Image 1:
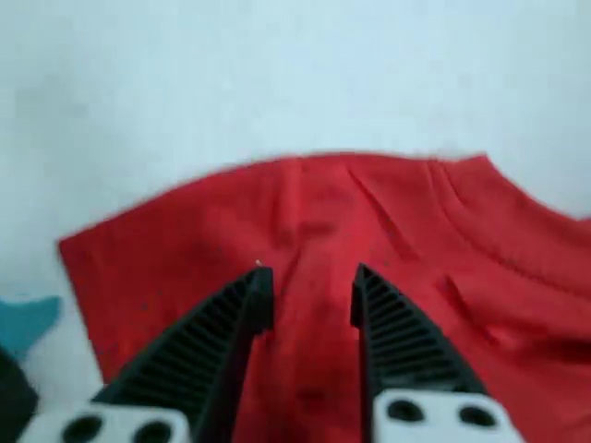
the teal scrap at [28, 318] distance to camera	7.0 inches.
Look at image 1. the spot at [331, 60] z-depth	7.1 inches.
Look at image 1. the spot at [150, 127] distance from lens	7.3 inches.
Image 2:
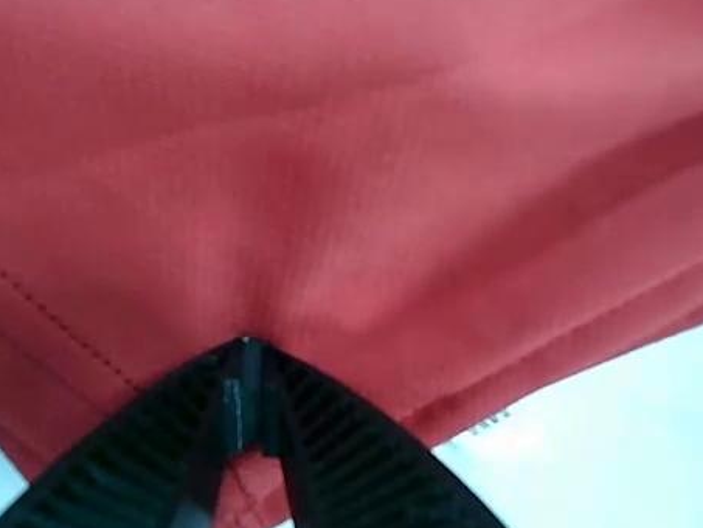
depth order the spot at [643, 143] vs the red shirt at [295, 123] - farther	The spot at [643, 143].
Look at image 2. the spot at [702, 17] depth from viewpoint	5.4 inches.
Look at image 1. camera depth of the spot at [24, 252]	7.4 inches.
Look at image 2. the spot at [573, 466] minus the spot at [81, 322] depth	0.8 inches.
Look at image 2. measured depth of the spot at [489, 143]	5.2 inches.
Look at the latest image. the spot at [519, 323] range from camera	5.5 inches.
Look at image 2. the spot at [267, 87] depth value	4.6 inches.
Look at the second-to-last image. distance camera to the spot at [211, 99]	7.3 inches.
